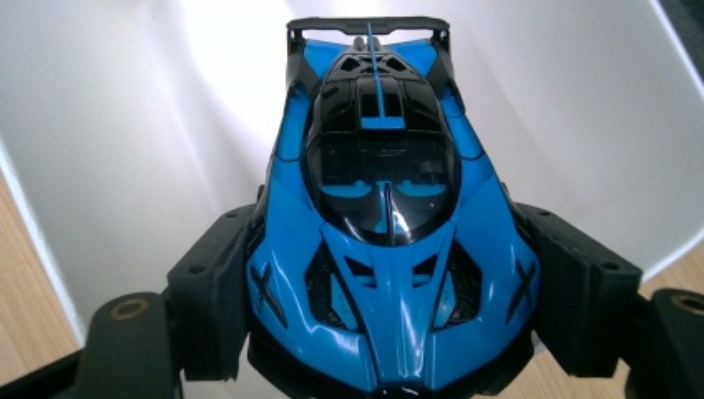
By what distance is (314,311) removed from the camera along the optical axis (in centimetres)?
6.9

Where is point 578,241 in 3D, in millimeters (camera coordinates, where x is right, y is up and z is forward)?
(46, -9, 72)

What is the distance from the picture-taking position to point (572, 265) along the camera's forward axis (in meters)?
0.07

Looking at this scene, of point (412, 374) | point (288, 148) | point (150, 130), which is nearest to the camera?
point (412, 374)

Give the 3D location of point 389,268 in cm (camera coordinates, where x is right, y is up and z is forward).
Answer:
(0.7, -1.3, 6.9)

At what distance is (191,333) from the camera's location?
0.06 meters

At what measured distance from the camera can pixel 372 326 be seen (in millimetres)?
65

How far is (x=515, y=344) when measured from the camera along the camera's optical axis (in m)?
0.07

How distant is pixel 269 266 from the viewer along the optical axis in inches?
2.86

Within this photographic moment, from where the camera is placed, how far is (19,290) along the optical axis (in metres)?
0.20

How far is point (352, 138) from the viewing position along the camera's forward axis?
0.08 meters

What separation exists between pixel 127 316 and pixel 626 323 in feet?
0.28

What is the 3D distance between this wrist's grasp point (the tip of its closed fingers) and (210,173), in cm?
15.2

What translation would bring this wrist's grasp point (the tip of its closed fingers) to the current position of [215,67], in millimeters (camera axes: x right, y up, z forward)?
(-100, 95, 129)

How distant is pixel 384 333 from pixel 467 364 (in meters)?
0.02

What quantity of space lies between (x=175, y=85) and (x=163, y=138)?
3.7 cm

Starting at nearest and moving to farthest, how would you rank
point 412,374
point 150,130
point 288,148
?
1. point 412,374
2. point 288,148
3. point 150,130

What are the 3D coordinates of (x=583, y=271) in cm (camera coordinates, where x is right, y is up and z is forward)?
(4.2, -1.3, 6.5)

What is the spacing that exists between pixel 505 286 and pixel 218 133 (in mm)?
208

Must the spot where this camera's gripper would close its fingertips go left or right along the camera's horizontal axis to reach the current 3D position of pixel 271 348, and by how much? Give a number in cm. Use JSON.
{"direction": "left", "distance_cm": 2.5}

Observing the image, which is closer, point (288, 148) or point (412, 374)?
point (412, 374)

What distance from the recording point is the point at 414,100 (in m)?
0.09

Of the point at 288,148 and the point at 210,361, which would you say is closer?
the point at 210,361

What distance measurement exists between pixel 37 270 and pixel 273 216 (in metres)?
0.20

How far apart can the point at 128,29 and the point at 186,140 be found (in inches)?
3.40

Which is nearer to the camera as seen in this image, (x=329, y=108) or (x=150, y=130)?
(x=329, y=108)

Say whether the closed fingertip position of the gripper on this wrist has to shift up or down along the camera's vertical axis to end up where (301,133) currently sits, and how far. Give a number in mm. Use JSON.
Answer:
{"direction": "up", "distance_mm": 22}
